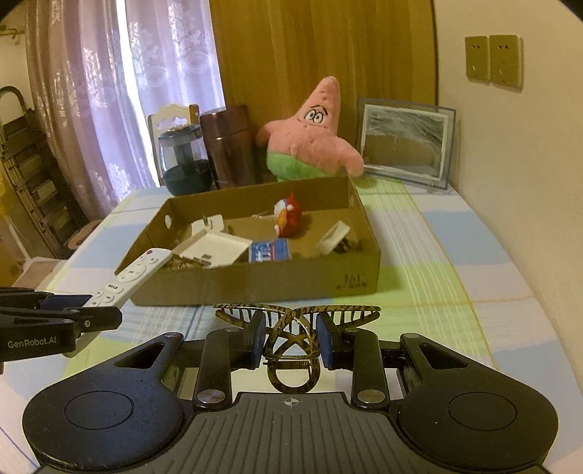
1. Say which is nearer to the lens: the surface at 378,208 or the surface at 493,327. Answer in JSON.
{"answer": "surface at 493,327"}
2. Quick one: depth of the surface at 237,344 in m? Answer in JSON.
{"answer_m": 0.092}
3. Please tell me whether the surface at 101,231 or the surface at 344,284 is farther from the camera. Answer in JSON.
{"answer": "surface at 101,231"}
4. What's the as-the-crow-flies distance from the surface at 493,327 to the surface at 101,231 in m? Answer in JSON.
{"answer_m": 0.760}
5. the depth at the surface at 69,206 in m? Answer in JSON.
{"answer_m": 1.702}
6. The surface at 425,120 — depth in m? Answer in JSON.
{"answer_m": 0.462}
